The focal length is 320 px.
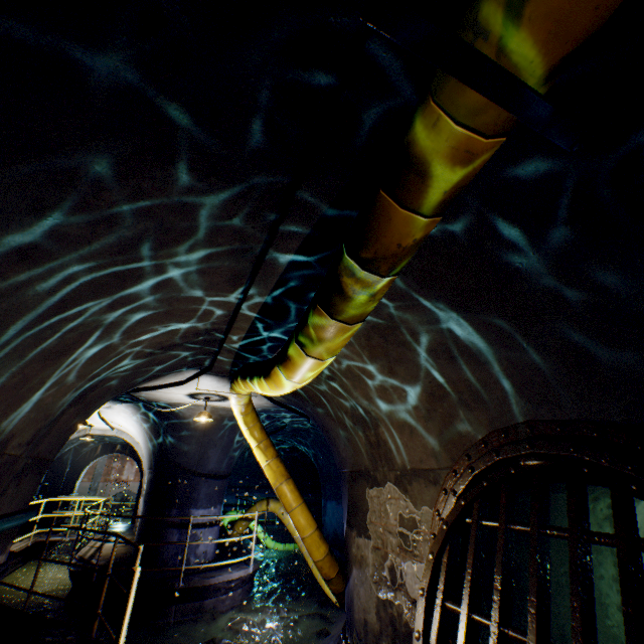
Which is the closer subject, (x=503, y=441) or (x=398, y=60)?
(x=398, y=60)

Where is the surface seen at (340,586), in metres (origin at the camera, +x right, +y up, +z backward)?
(0.37, -5.25, -6.40)

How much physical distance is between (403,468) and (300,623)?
5.62 meters

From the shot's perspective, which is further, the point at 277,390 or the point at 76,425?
the point at 76,425

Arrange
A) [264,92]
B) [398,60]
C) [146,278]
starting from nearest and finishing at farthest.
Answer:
[398,60]
[264,92]
[146,278]

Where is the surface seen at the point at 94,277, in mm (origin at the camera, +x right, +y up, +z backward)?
(-1564, 307, -2209)

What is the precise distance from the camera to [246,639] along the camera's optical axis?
6.38m

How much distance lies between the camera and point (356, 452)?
17.7 feet

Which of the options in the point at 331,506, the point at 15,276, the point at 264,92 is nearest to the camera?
the point at 264,92

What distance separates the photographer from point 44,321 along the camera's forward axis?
7.28ft

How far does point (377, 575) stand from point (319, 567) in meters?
2.06

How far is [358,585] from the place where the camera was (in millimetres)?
4992

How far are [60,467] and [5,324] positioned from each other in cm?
2137

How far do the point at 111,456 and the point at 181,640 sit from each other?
30.7 meters

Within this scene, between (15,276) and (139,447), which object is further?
(139,447)

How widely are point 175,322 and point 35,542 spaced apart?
1389cm

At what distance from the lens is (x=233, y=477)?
55.8 ft

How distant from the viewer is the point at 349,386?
190 inches

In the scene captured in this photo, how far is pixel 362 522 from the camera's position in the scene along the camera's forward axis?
5172 millimetres

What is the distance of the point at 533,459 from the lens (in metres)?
2.76

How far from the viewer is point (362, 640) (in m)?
4.66

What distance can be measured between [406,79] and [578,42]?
64cm

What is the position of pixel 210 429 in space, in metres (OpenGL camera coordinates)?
(-3.15, -3.04, -9.12)
